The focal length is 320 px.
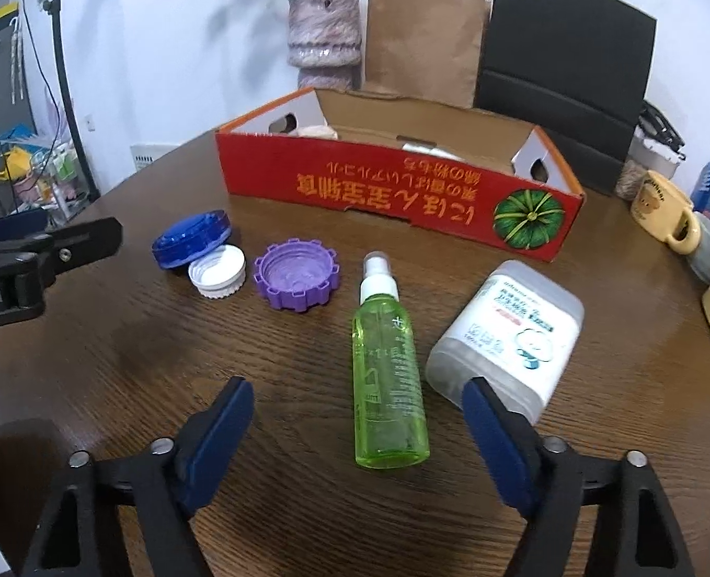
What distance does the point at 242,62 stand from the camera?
0.591 metres

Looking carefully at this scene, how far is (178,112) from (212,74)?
207 mm

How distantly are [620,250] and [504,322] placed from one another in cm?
27.4

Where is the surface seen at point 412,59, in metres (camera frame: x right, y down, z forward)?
(0.094, -0.378, 0.425)

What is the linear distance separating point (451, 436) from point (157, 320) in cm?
19.8

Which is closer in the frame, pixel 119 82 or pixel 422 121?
pixel 422 121

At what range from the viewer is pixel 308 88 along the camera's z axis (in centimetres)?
39.2

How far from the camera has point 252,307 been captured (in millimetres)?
201

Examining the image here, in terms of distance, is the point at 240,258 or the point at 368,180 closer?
the point at 240,258

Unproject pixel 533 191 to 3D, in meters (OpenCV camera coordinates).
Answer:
(0.133, -0.073, 0.206)

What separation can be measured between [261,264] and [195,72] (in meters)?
0.816

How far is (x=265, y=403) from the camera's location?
0.512ft

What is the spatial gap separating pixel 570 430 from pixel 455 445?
74 millimetres

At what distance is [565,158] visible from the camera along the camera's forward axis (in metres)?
0.384

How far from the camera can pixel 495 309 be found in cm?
15.0

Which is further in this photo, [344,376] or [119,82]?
[119,82]

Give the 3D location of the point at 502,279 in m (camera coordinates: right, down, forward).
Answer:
(0.082, -0.005, 0.164)

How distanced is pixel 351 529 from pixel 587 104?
21.39 inches

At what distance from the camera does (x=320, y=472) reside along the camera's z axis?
0.132 m

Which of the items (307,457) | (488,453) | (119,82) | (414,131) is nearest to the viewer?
(488,453)

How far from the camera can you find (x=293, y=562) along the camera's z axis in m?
0.100

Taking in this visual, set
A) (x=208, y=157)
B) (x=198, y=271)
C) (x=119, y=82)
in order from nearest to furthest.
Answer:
(x=198, y=271) → (x=208, y=157) → (x=119, y=82)

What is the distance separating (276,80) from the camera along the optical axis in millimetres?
602
